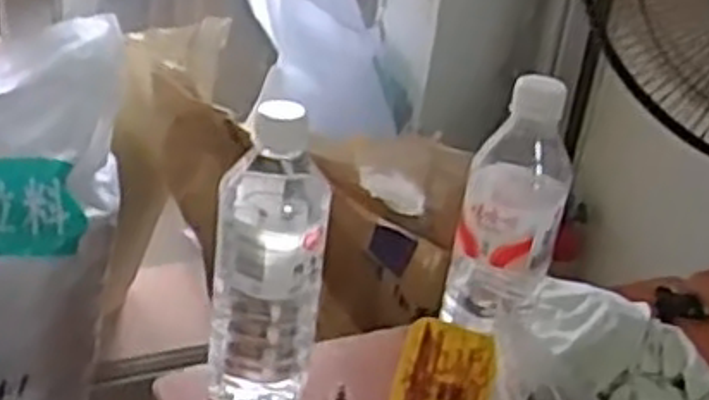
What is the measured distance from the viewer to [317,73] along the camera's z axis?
1780 mm

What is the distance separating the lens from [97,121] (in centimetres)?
122.1

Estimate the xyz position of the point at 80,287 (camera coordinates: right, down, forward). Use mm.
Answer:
(-322, 102, 1211)

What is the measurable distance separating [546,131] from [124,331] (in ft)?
4.28

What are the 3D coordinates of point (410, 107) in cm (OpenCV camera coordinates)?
(9.8, -16.1, 188.2)

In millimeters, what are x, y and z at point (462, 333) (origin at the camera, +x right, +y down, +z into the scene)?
(67, 83, 654)

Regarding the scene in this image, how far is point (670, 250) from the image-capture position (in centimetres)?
164.8

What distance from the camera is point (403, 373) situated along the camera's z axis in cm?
66.2

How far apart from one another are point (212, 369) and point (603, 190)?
3.852ft

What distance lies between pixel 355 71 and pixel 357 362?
1.09 m

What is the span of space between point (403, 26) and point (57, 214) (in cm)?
89.5

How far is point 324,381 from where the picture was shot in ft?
2.42

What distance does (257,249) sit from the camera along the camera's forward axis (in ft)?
2.07

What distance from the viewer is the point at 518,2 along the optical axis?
1.80 meters

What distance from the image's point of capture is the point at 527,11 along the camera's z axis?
5.939ft

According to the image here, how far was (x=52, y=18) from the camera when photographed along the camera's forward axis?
4.152 ft
